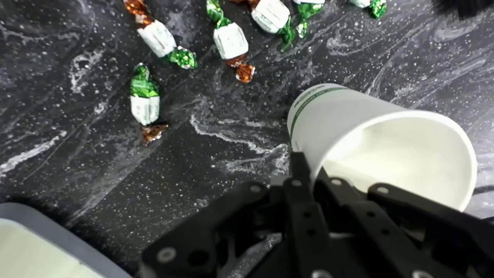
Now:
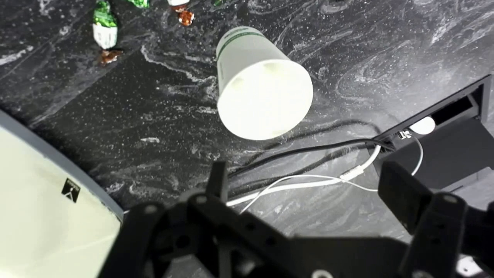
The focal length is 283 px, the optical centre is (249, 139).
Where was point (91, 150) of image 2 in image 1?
[137, 247]
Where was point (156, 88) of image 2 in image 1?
[212, 166]
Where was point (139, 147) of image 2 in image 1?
hidden
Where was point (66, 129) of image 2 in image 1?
[108, 225]
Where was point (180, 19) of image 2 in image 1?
[237, 76]
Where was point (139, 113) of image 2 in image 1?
[192, 199]
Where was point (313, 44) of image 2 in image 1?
[424, 86]
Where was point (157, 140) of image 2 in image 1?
hidden
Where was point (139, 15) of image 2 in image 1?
[185, 78]
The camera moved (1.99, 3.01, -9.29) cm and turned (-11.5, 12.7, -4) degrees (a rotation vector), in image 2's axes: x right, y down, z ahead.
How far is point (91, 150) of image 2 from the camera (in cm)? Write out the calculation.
Same point in image 1: (137, 247)
Lens distortion: small
Without the rotation = (137, 247) rotated by (11.5, -12.7, 4) degrees = (59, 184)
Parallax in y = 184 - 150 = 34 px
Pixels from centre = 184 - 139 = 45 px
Depth = (focal length * move down - pixels from centre * move ahead) / parallax = (283 * 3.01 - 45 * (-9.29)) / 34 = (851.83 - (-418.05)) / 34 = 1269.88 / 34 = 37.3 cm
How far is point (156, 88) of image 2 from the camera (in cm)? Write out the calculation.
Same point in image 1: (212, 166)
Lens distortion: small
Without the rotation = (212, 166) rotated by (11.5, -12.7, 4) degrees = (145, 104)
Parallax in y = 104 - 88 = 16 px
Pixels from centre = 104 - 139 = -35 px
Depth = (focal length * move down - pixels from centre * move ahead) / parallax = (283 * 3.01 - (-35) * (-9.29)) / 16 = (851.83 - 325.15) / 16 = 526.68 / 16 = 32.9 cm
